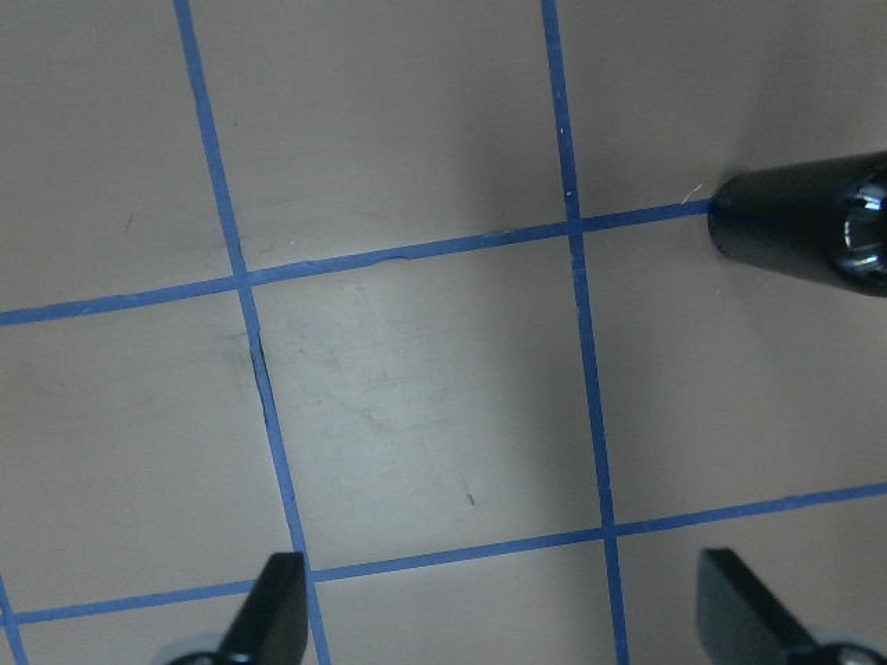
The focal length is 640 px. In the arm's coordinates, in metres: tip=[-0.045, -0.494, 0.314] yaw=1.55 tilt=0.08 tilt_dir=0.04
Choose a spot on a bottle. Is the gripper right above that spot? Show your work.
Bottle: pixel (805, 220)
Going straight down, the gripper lands at: (462, 335)
Error right in the picture ≈ 0.176 m
Error up in the picture ≈ 0.082 m
Picture right, in the arm's axes = (cos(yaw), sin(yaw)) = (cos(1.55), sin(1.55)) = (0.021, 1.000)
Picture up, in the arm's axes = (-sin(yaw), cos(yaw)) = (-1.000, 0.021)
Move = error right · picture right + error up · picture up = 0.176 · (0.021, 1.000) + 0.082 · (-1.000, 0.021) = (-0.078, 0.178) m
Goal = tip + move = (-0.045, -0.494) + (-0.078, 0.178) = (-0.123, -0.316) m
Distance to move = √((-0.078)² + 0.178²) = 0.194 m
Lined up (within 0.02 m)? 0.194 ≥ 0.02, so no
